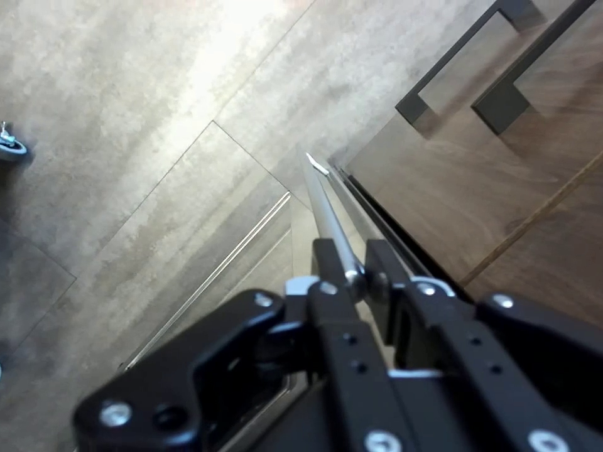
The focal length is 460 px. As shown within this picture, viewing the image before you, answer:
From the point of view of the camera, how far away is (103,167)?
903mm

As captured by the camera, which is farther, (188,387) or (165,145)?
(165,145)

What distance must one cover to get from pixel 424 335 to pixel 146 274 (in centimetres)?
93.2

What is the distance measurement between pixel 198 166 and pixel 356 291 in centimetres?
79.8

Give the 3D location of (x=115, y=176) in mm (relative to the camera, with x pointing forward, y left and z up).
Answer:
(909, 378, 101)

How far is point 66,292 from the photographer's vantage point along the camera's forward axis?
0.968 m

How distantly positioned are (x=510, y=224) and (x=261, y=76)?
2.238 ft

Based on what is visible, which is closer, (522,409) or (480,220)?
(522,409)

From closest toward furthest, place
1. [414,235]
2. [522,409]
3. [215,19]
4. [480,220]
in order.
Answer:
[522,409], [480,220], [414,235], [215,19]

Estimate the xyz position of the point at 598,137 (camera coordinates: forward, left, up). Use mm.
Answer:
(282, -171, 51)

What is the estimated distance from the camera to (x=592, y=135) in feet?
0.943

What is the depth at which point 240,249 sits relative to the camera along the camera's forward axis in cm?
77.3

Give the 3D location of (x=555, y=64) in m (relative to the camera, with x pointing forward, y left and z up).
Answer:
(0.412, -0.216, 0.138)

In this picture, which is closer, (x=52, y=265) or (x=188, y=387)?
(x=188, y=387)

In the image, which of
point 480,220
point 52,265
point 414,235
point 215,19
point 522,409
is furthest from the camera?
point 52,265

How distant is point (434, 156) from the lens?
0.494 meters

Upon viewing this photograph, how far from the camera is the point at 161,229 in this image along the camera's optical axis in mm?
941

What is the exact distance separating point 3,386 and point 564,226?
1193 millimetres

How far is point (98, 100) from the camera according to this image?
0.870 metres

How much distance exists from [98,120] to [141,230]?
234 millimetres

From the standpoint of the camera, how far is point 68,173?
903 millimetres

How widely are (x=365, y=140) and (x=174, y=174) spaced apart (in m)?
0.384

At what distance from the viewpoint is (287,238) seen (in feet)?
2.512
